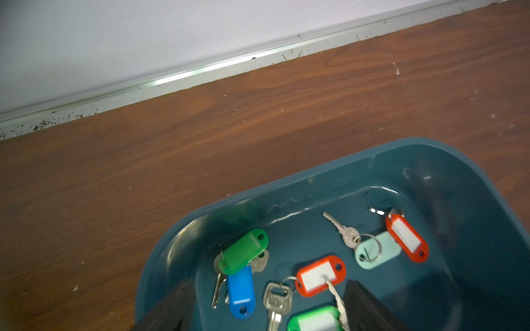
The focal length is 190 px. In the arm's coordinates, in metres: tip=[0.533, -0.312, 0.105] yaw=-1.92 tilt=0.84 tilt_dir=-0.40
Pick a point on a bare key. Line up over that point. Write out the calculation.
Bare key: at (277, 302)
Spot straight below the gripper: (260, 271)
Offset right in the picture ≈ 0.015 m
Offset up in the picture ≈ -0.022 m
Picture right, in the arm's axes = (cos(yaw), sin(yaw)) = (cos(-1.92), sin(-1.92)) = (-0.342, -0.940)
Picture up, in the arm's axes = (-sin(yaw), cos(yaw)) = (0.940, -0.342)
Move = offset right * picture right + offset up * picture up = 0.015 * (-0.342, -0.940) + (-0.022) * (0.940, -0.342) = (-0.026, -0.007) m
New position = tip + move = (0.533, -0.312) + (-0.026, -0.007) = (0.507, -0.319) m
Distance to move = sqrt((-0.026)^2 + (-0.007)^2) = 0.027 m
Lined up before the move (within 0.02 m)? 0.027 >= 0.02, so no
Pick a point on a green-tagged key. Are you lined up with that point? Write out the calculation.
Green-tagged key: at (243, 251)
Spot straight below the gripper: (260, 271)
Offset right in the picture ≈ -0.016 m
Offset up in the picture ≈ 0.017 m
Picture right, in the arm's axes = (cos(yaw), sin(yaw)) = (cos(-1.92), sin(-1.92)) = (-0.342, -0.940)
Picture up, in the arm's axes = (-sin(yaw), cos(yaw)) = (0.940, -0.342)
Move = offset right * picture right + offset up * picture up = -0.016 * (-0.342, -0.940) + 0.017 * (0.940, -0.342) = (0.021, 0.009) m
New position = tip + move = (0.533, -0.312) + (0.021, 0.009) = (0.554, -0.303) m
Distance to move = sqrt(0.021^2 + 0.009^2) = 0.023 m
Lined up (within 0.02 m)? 0.023 >= 0.02, so no
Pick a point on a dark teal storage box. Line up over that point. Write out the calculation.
Dark teal storage box: at (468, 290)
Spot straight below the gripper: (260, 271)
Offset right in the picture ≈ 0.176 m
Offset up in the picture ≈ -0.014 m
Picture right, in the arm's axes = (cos(yaw), sin(yaw)) = (cos(-1.92), sin(-1.92)) = (-0.342, -0.940)
Picture up, in the arm's axes = (-sin(yaw), cos(yaw)) = (0.940, -0.342)
Move = offset right * picture right + offset up * picture up = 0.176 * (-0.342, -0.940) + (-0.014) * (0.940, -0.342) = (-0.073, -0.161) m
New position = tip + move = (0.533, -0.312) + (-0.073, -0.161) = (0.460, -0.473) m
Distance to move = sqrt((-0.073)^2 + (-0.161)^2) = 0.177 m
Lined up before the move (within 0.02 m)? 0.177 >= 0.02, so no
